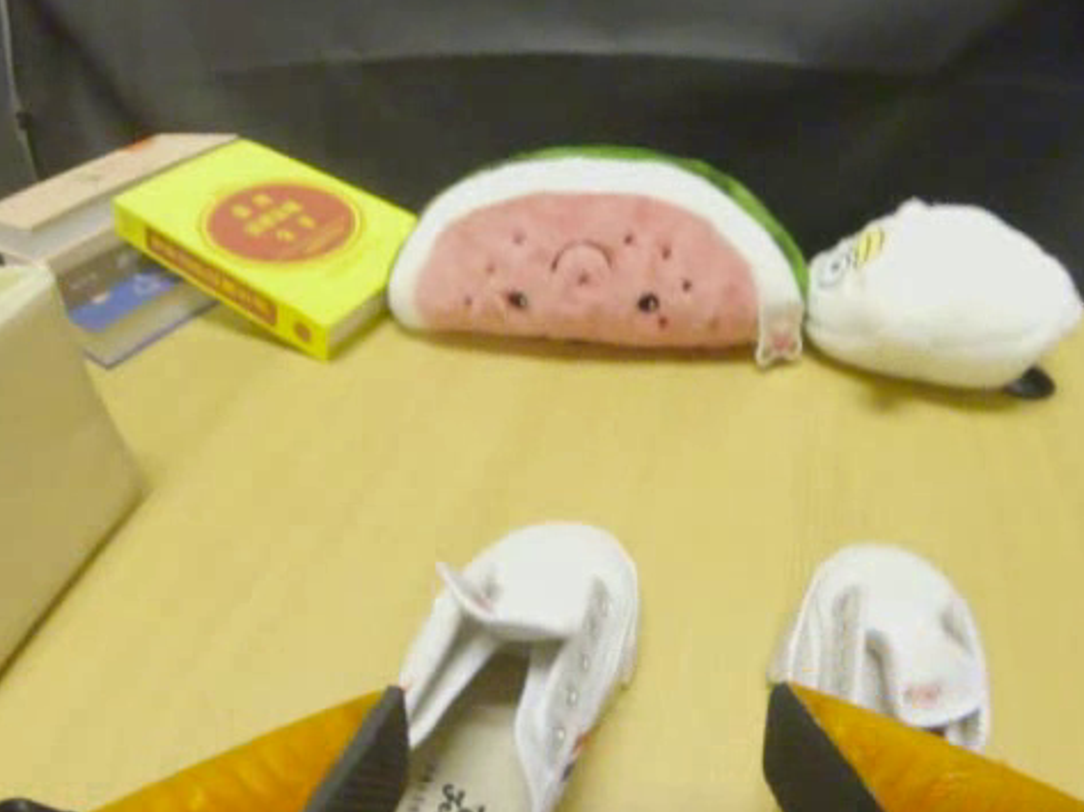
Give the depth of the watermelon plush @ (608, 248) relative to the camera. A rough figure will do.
47 centimetres.
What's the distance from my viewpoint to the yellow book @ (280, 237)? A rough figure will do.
54 centimetres.
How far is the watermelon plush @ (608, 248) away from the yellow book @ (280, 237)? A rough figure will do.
27 centimetres.
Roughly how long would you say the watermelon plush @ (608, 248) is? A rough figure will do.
26 centimetres.
